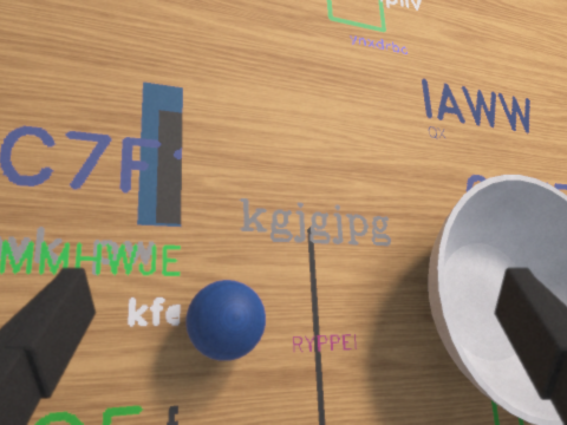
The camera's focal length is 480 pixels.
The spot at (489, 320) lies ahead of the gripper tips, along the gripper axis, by 110 millimeters.
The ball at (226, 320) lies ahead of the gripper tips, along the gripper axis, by 46 millimeters.
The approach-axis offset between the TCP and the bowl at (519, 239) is 144 millimeters.
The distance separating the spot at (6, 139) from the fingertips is 157 millimeters.
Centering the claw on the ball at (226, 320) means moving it 26 millimeters to the left and 51 millimeters down.
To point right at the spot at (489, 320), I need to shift 109 millimeters to the right and 107 millimeters down.
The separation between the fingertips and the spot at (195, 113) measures 147 millimeters.
